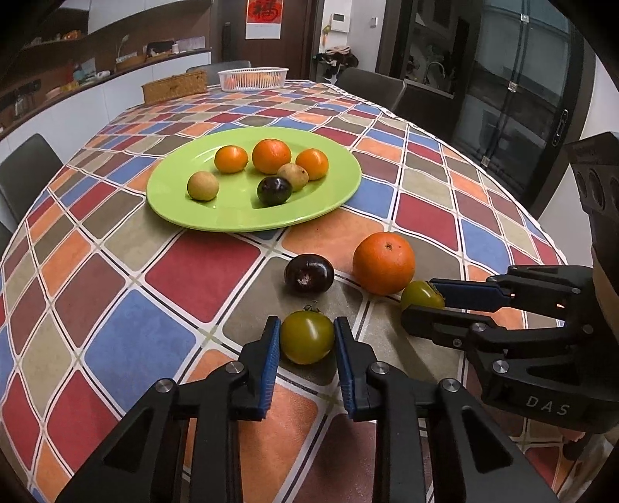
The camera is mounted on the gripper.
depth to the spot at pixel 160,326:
0.12 meters.
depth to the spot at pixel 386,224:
0.20 meters.
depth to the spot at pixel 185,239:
0.17 meters.
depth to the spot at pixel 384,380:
0.07 meters.
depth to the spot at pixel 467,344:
0.08 meters.
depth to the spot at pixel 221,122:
0.36 meters.
